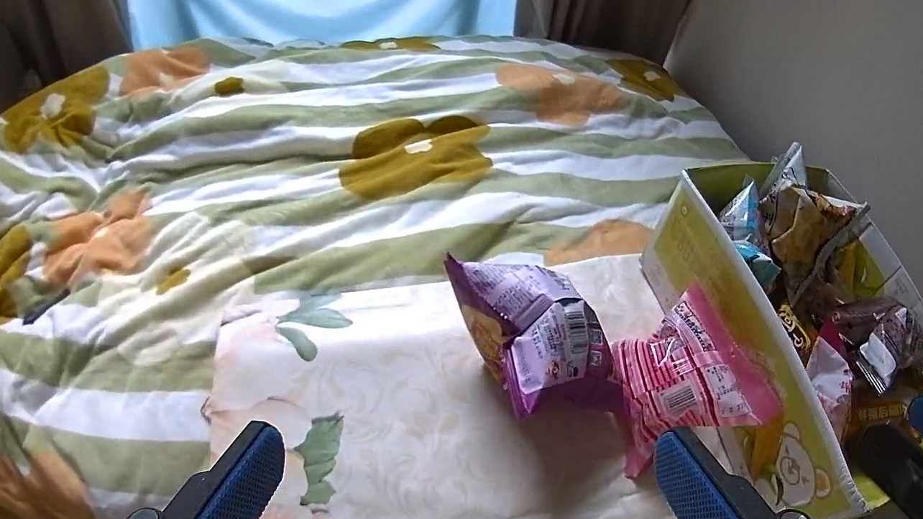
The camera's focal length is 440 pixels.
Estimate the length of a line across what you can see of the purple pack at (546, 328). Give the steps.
Physical size: about 8.1 cm
Endpoints: (481, 356), (591, 309)
Size in pixels = sqrt((591 - 481)^2 + (356 - 309)^2) = 120 px
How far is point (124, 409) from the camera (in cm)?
44.0
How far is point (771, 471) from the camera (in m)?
0.251
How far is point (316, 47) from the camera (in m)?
0.946
